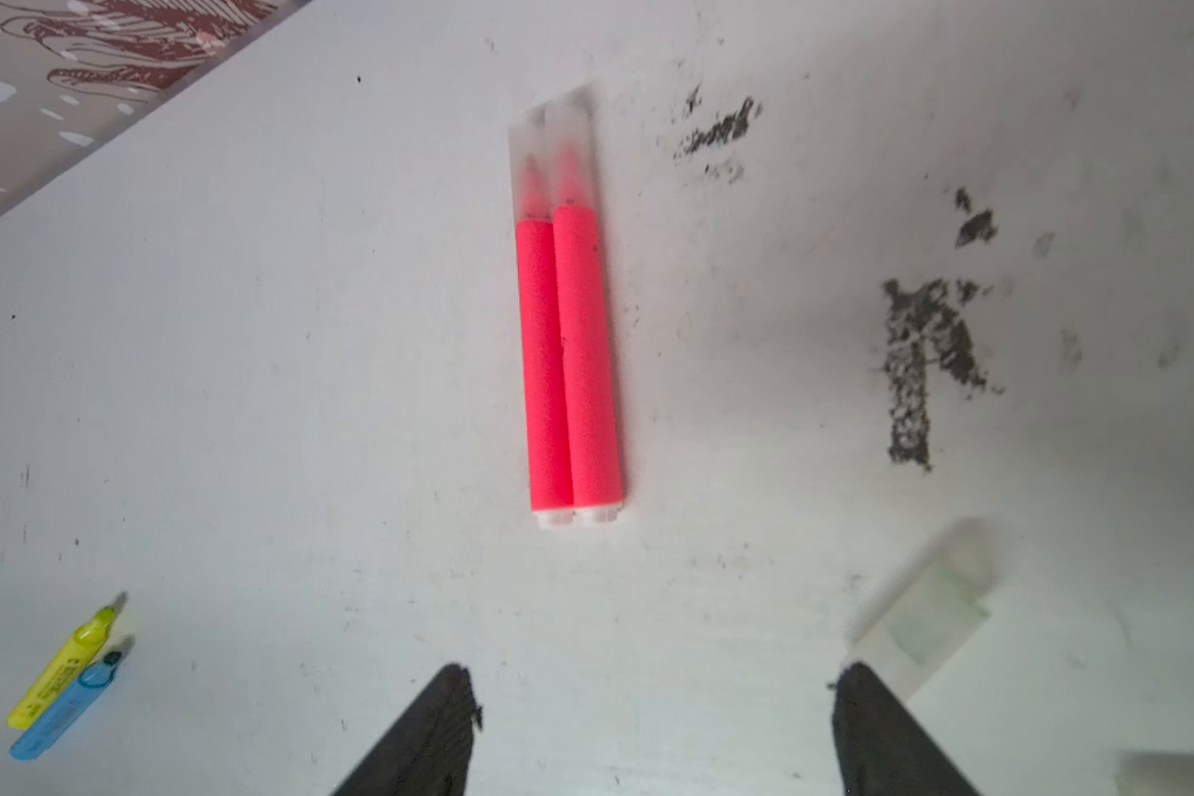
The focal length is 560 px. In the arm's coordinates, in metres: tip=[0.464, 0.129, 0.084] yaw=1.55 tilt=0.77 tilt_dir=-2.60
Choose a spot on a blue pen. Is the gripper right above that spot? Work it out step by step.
Blue pen: at (76, 699)
Spot straight below the gripper: (766, 600)
Offset right in the picture ≈ -0.393 m
Offset up in the picture ≈ -0.082 m
Picture right, in the arm's axes = (cos(yaw), sin(yaw)) = (cos(1.55), sin(1.55)) = (0.021, 1.000)
Picture up, in the arm's axes = (-sin(yaw), cos(yaw)) = (-1.000, 0.021)
Move = offset right * picture right + offset up * picture up = -0.393 * (0.021, 1.000) + (-0.082) * (-1.000, 0.021) = (0.074, -0.395) m
Goal = tip + move = (0.464, 0.129) + (0.074, -0.395) = (0.538, -0.266) m
Length of the move = sqrt(0.074^2 + (-0.395)^2) = 0.402 m
Lined up (within 0.02 m)? 0.402 >= 0.02, so no
